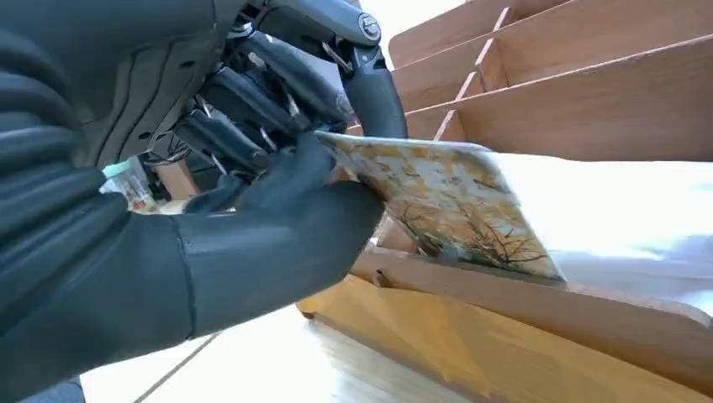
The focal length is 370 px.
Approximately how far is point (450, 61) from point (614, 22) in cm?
8.0

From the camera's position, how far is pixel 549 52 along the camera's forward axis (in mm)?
186

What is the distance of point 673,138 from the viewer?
140mm

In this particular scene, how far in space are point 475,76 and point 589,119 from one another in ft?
0.194

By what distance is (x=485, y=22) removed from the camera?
221mm

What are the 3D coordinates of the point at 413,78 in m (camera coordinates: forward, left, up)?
(0.236, -0.037, 0.081)

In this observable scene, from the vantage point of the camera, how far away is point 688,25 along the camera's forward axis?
0.153 metres

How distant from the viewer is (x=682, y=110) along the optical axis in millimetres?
133

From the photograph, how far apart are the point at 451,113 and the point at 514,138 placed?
3.1 cm

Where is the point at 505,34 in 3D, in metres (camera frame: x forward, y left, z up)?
(0.192, -0.079, 0.089)

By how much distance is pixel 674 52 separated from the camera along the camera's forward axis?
0.124 metres

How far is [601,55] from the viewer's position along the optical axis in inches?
6.87

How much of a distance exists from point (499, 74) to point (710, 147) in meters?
0.098

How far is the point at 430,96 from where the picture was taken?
236 millimetres

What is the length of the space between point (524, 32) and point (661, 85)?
0.246 ft

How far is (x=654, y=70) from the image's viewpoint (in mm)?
131

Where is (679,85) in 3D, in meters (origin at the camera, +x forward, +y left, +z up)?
(0.129, -0.116, 0.042)
